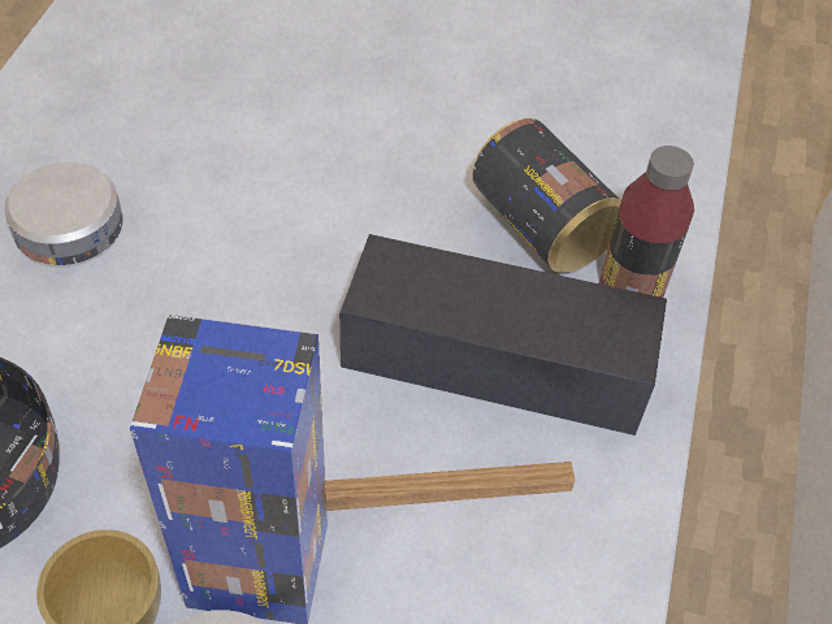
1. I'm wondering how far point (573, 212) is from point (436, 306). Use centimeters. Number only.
13.6
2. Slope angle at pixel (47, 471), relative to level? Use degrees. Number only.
87
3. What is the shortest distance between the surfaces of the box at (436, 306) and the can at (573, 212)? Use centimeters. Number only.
4.1
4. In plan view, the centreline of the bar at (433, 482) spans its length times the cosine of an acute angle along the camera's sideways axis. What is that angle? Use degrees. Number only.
6
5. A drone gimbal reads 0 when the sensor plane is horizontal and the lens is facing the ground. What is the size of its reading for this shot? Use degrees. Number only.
37
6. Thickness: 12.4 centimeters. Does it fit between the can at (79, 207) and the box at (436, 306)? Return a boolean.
true
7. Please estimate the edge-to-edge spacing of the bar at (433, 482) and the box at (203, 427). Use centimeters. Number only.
0.7
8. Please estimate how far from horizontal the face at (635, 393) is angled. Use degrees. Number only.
90
